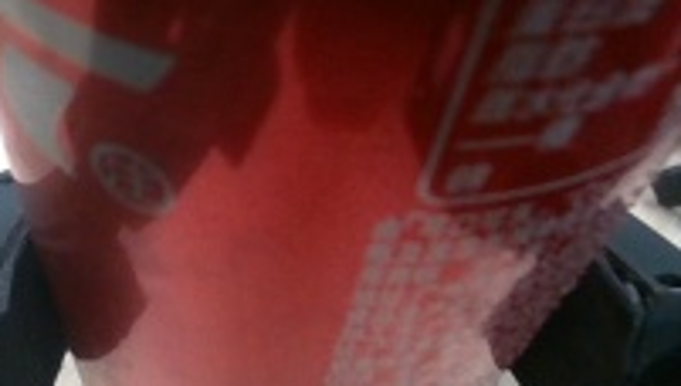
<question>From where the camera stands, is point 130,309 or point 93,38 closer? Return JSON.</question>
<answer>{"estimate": "point 93,38"}</answer>
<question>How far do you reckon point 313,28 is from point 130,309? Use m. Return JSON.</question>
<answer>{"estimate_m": 0.035}</answer>
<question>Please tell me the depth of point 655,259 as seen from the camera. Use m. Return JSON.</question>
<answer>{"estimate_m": 0.083}</answer>
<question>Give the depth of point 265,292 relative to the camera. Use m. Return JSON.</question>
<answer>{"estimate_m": 0.058}</answer>
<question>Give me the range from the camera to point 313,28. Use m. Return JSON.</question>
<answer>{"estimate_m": 0.040}</answer>
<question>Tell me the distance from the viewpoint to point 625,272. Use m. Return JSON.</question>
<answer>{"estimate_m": 0.083}</answer>
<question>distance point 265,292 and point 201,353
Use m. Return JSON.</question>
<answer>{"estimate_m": 0.012}</answer>
